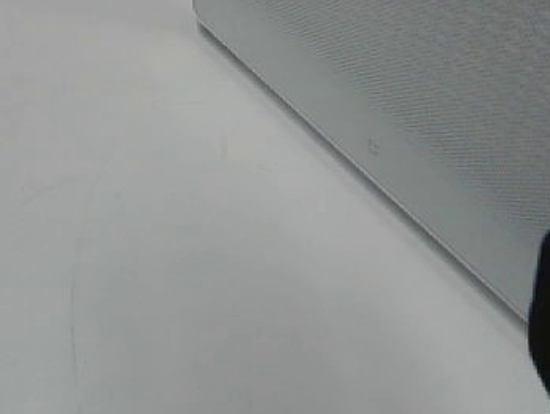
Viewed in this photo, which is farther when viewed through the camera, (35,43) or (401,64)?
(35,43)

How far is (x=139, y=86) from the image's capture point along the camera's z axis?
505 millimetres

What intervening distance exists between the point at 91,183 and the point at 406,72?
0.635 ft

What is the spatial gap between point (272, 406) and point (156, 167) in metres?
0.16

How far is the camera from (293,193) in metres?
0.45

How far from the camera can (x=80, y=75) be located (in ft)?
1.68

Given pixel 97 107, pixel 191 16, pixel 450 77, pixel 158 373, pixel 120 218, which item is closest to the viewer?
pixel 450 77

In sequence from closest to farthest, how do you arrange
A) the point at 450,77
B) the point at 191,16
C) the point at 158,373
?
the point at 450,77
the point at 158,373
the point at 191,16

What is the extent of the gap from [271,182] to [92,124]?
0.12m

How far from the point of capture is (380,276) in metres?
0.42

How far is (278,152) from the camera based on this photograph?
473mm

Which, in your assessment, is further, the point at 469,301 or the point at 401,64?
the point at 469,301

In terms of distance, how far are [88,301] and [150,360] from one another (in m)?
0.05

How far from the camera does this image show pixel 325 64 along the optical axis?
0.43 m

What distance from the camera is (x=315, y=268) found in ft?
1.39

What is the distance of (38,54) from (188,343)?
0.24 metres

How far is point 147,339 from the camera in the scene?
0.40m

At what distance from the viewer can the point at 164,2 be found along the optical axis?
56.0 centimetres

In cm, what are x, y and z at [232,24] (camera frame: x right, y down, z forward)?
(-2.7, -11.8, 49.9)

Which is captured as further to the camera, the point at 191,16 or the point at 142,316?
the point at 191,16

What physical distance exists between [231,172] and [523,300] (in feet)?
0.56

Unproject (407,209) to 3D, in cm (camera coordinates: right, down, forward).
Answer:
(7.3, 0.1, 44.2)

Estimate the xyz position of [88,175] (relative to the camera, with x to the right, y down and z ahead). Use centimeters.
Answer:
(-11.0, -1.8, 45.9)
